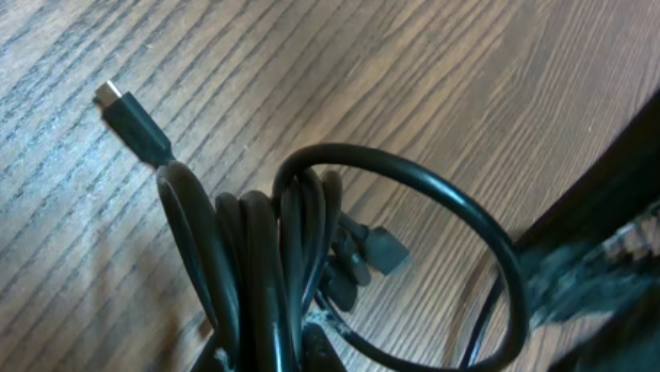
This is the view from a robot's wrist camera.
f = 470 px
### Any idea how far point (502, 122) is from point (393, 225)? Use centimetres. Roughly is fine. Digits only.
10

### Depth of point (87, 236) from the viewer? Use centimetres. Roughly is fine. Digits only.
15

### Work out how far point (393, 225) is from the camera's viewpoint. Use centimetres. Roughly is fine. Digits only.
22

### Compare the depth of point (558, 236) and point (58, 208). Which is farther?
point (58, 208)

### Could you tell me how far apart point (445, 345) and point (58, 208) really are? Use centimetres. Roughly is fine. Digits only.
17

